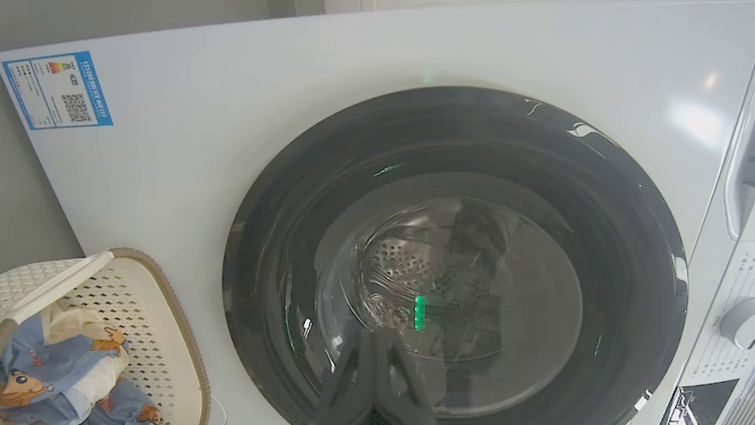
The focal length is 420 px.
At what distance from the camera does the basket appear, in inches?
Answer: I'd say 18.5 inches.
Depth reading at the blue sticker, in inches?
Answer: Depth: 15.1 inches.
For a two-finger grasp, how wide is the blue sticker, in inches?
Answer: Roughly 2.6 inches.
